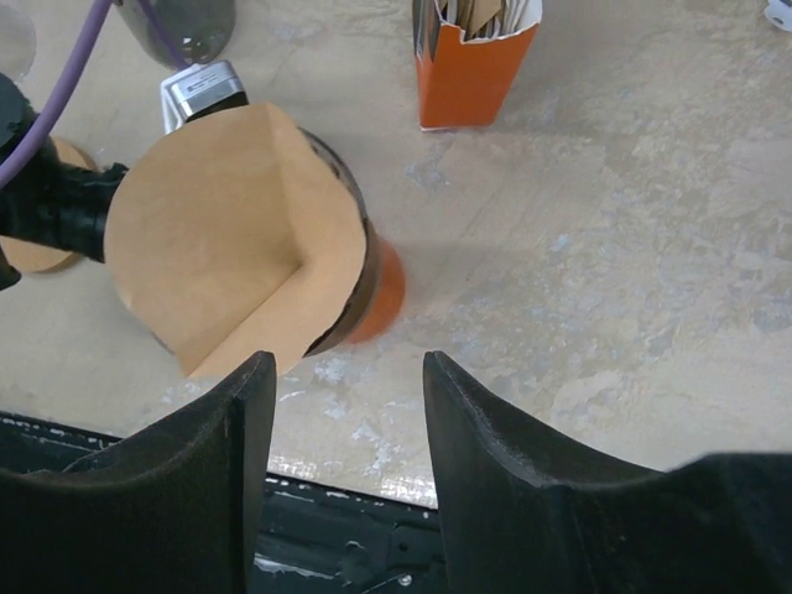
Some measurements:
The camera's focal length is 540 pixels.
To be level with the brown paper coffee filter @ (236, 235), the gripper must still advance 8.4 centimeters.
Measured left/right from the fingertips, the brown paper coffee filter @ (236, 235) sits 4.8 centimeters left.
